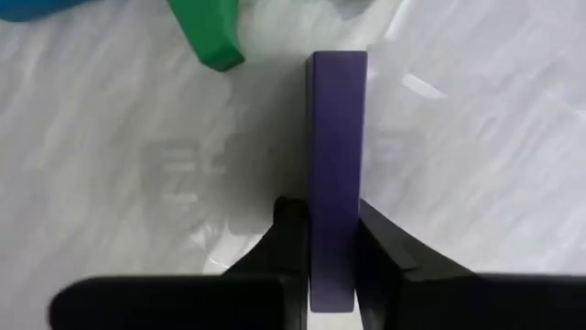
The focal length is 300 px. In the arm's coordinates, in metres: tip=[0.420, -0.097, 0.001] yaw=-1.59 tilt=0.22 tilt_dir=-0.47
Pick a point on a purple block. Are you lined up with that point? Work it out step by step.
Purple block: pixel (338, 165)
Where the gripper would land: (322, 217)
Offset right in the image: about 0.000 m
Offset up in the image: about 0.023 m
Image right, in the arm's axes = (cos(yaw), sin(yaw)) = (cos(-1.59), sin(-1.59)) = (-0.019, -1.000)
Image up, in the arm's axes = (-sin(yaw), cos(yaw)) = (1.000, -0.019)
Move = offset right * image right + offset up * image up = 0.000 * (-0.019, -1.000) + 0.023 * (1.000, -0.019) = (0.023, 0.000) m
Target = tip + move = (0.420, -0.097) + (0.023, 0.000) = (0.443, -0.097) m
Distance to move = sqrt(0.023^2 + 0.000^2) = 0.023 m
Lined up (within 0.02 m)? 0.023 >= 0.02, so no
